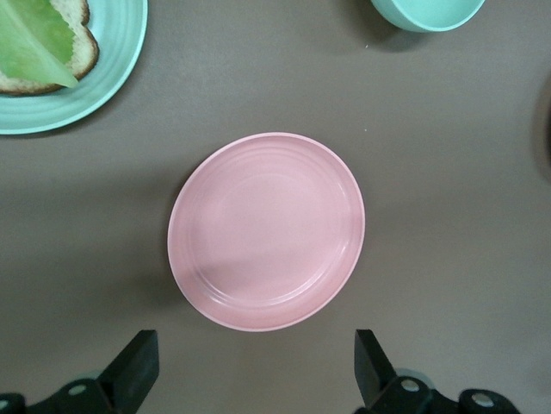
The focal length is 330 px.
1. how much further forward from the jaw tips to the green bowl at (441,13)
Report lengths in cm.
Approx. 17.7cm.
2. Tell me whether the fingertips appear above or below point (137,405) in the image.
In the image, the fingertips are above point (137,405).
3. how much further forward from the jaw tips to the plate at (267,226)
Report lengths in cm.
Approx. 17.9cm.
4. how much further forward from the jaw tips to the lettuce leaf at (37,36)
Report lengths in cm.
Approx. 5.8cm.
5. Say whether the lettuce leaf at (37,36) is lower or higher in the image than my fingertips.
The lettuce leaf at (37,36) is higher in the image.
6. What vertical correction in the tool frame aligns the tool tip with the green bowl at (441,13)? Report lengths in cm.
It's 23.8cm up.
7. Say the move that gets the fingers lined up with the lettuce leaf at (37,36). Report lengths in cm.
Move the gripper 14.0cm to the left and 16.7cm up.
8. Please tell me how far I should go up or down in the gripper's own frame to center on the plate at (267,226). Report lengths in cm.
The gripper's vertical error to the plate at (267,226), expressed in its own frame, is 3.1cm up.
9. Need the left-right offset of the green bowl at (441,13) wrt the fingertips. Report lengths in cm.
That's 16.8cm to the right.
